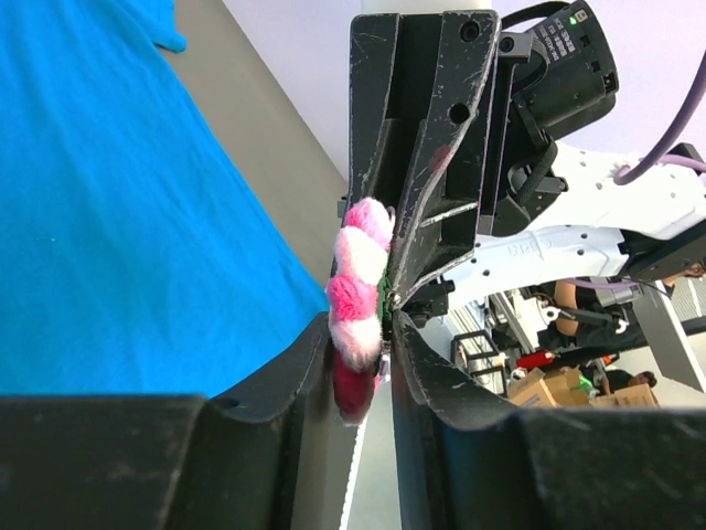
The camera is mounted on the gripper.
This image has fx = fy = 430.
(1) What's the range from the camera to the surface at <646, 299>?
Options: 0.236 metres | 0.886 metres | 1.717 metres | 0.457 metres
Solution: 0.886 metres
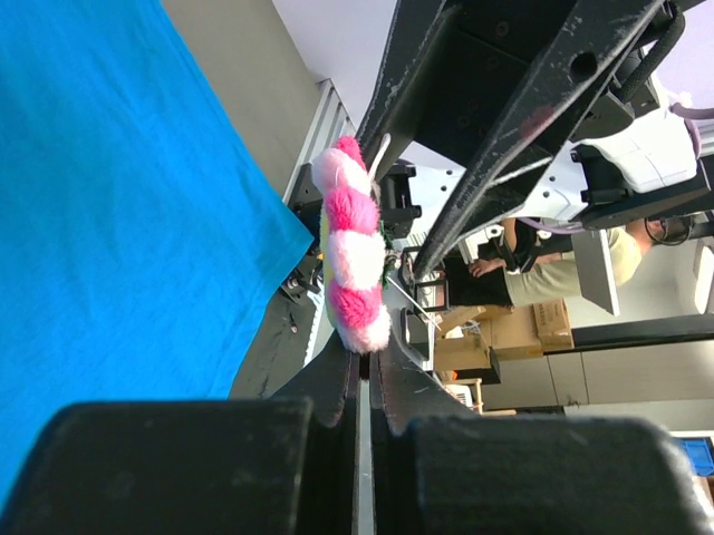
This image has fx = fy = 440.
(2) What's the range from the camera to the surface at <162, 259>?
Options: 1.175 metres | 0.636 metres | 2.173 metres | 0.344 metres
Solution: 0.344 metres
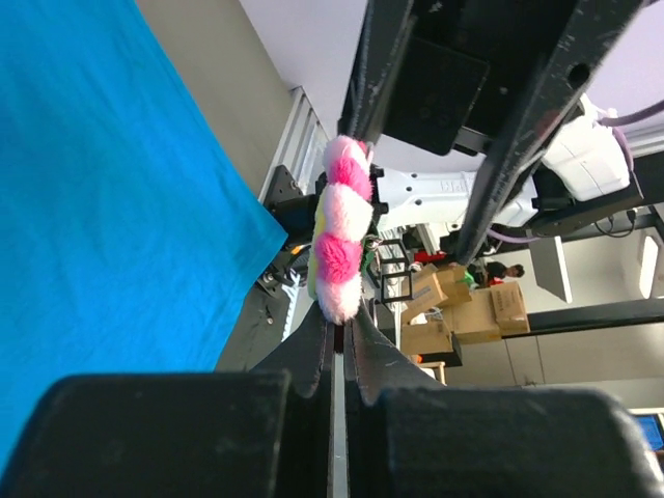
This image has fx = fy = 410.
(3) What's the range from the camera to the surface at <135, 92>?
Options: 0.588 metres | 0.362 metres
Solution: 0.362 metres
